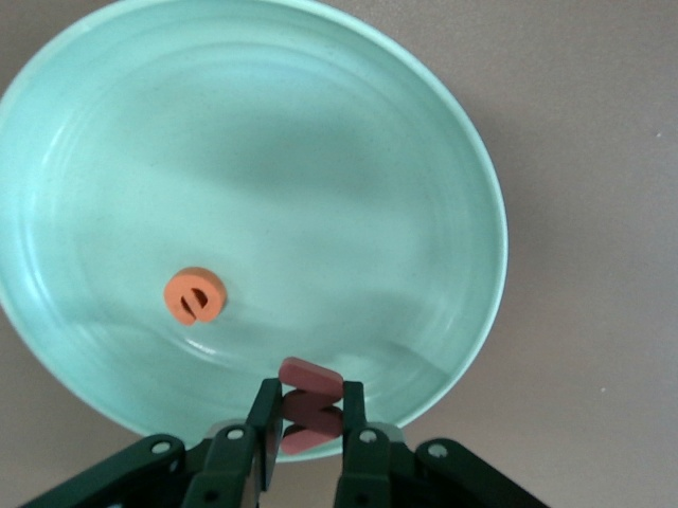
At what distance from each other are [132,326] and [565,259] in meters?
0.20

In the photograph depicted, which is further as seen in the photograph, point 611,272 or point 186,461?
point 611,272

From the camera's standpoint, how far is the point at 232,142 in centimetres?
15.8

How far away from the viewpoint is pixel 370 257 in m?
0.18

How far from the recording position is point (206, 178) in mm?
164

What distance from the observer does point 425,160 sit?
0.16 metres

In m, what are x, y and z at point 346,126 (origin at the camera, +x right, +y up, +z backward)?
(0.002, 0.049, -0.155)

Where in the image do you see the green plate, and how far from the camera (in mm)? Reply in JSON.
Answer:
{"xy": [424, 159], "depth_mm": 156}

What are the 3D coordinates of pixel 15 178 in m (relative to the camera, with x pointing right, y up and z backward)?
(-0.118, 0.028, -0.147)

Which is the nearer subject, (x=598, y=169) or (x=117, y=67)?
(x=117, y=67)

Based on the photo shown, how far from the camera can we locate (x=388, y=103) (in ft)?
0.48

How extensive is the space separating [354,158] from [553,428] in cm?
18.7

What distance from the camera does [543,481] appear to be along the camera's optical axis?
0.24m

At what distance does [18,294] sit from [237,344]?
0.298 ft

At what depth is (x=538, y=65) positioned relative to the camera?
0.494 feet

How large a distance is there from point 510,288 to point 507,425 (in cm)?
8.8

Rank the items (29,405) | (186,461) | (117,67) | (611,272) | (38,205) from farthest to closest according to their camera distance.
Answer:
(29,405) > (611,272) > (38,205) > (117,67) > (186,461)

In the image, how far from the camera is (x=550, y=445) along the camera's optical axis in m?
0.23
